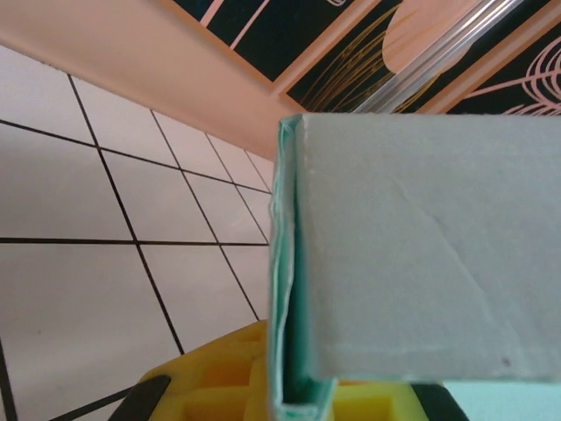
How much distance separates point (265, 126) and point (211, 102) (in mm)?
138

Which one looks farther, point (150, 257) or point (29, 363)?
point (150, 257)

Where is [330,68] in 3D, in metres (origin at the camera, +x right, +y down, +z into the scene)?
(0.087, -0.245, 0.591)

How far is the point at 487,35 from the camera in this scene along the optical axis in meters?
0.657

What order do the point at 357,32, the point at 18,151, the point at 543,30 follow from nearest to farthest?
the point at 18,151
the point at 357,32
the point at 543,30

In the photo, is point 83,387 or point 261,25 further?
point 261,25

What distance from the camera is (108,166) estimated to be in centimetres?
29.6

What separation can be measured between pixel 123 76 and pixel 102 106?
0.240ft

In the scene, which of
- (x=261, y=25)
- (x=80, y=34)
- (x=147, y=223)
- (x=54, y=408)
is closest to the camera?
(x=54, y=408)

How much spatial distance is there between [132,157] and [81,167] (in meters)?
0.066

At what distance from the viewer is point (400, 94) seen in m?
0.722

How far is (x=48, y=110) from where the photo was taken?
28.2 cm

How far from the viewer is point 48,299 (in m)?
0.188

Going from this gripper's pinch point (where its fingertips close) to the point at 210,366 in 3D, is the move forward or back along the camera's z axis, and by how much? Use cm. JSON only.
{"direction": "back", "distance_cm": 2.4}

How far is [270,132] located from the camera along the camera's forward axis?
25.42 inches

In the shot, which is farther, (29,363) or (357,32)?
(357,32)

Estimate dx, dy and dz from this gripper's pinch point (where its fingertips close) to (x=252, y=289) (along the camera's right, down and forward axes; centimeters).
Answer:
(-2.8, 4.3, 25.2)

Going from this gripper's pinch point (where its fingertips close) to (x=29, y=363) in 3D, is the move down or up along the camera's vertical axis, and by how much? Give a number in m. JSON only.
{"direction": "down", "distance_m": 0.037}

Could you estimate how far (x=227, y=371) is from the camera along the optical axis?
7.2 centimetres

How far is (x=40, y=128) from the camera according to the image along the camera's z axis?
263mm

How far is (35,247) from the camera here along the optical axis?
0.200 m

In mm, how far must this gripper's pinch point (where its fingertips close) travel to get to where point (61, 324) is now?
152

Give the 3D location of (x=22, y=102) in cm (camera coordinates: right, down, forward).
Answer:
(-19.9, -8.5, 26.6)

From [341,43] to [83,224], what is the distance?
481 millimetres

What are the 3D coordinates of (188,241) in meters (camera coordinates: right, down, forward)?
(-0.082, 0.027, 0.316)

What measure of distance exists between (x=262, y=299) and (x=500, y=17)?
2.208 ft

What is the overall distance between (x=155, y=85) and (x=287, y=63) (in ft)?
0.677
